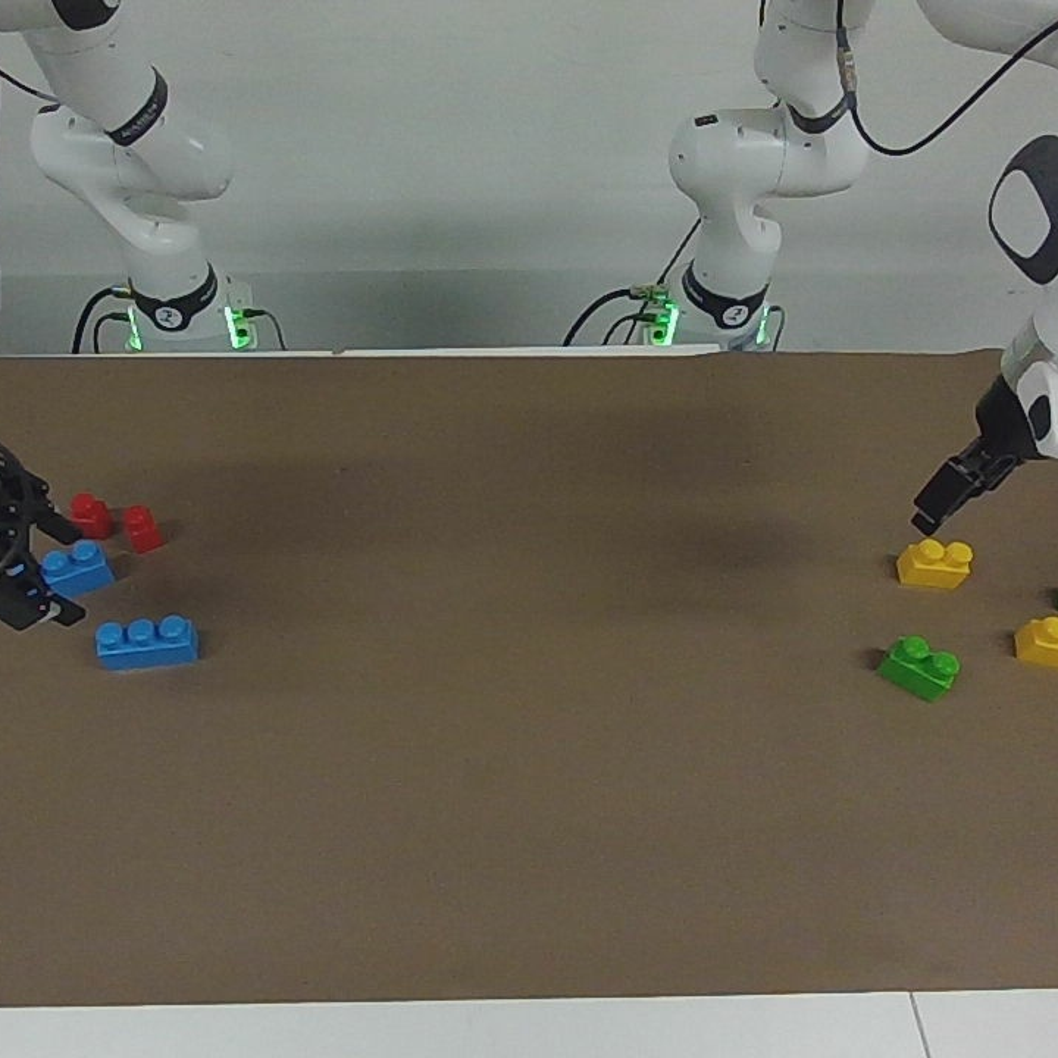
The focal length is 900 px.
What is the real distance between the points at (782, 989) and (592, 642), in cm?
37.0
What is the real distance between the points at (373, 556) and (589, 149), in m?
1.036
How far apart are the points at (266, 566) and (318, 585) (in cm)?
6.8
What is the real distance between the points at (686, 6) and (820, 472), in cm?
86.9
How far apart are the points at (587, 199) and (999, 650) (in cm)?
115.8
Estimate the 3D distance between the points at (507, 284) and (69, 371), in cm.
101.3
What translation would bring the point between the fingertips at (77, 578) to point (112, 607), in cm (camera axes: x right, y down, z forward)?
-4.9, 4.4, 20.7
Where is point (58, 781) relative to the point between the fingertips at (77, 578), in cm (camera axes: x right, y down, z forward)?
-5.8, 20.6, 9.2
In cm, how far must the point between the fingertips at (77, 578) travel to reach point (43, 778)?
23.6
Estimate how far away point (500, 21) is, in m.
1.493
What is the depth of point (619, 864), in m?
0.855
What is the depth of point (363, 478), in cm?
112.1
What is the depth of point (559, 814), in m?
0.880
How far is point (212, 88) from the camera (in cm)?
156.3
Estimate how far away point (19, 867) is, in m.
0.842
